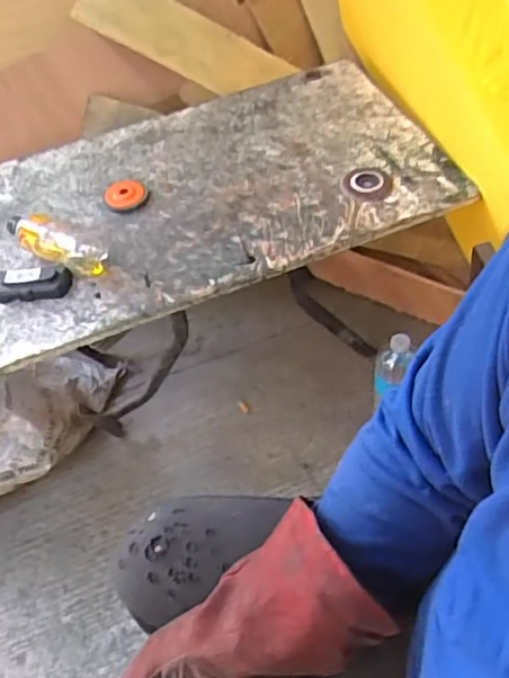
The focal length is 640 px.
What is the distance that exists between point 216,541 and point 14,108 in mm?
1020

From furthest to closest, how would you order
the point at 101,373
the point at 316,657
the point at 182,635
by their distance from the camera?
the point at 101,373, the point at 182,635, the point at 316,657

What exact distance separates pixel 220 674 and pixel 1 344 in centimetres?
56.6

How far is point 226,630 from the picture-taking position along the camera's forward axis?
0.482m

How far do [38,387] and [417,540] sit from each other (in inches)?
38.24

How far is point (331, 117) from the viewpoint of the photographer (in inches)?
44.84

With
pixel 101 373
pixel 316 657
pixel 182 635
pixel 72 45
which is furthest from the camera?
pixel 101 373

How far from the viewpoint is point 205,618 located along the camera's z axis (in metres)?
0.501

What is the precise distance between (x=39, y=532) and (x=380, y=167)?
89.3cm

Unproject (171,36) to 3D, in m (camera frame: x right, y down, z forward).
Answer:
(-0.162, -0.592, 1.265)

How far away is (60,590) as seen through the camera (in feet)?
3.630

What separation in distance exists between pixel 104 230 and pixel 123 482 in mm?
502

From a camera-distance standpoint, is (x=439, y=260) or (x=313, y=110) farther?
(x=439, y=260)

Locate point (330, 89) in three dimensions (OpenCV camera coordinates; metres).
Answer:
(0.142, -0.464, 1.196)

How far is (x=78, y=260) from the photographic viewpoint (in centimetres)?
92.4

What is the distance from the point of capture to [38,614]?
1.084 meters

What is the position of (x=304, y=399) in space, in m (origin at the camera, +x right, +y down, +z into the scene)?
(0.102, 0.123, 1.290)

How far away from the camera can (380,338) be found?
1.376 metres

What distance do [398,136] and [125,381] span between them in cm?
74.8

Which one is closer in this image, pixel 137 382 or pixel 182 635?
pixel 182 635

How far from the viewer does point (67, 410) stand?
1.264 metres

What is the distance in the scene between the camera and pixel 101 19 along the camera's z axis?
4.032 ft

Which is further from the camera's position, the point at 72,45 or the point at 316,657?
the point at 72,45
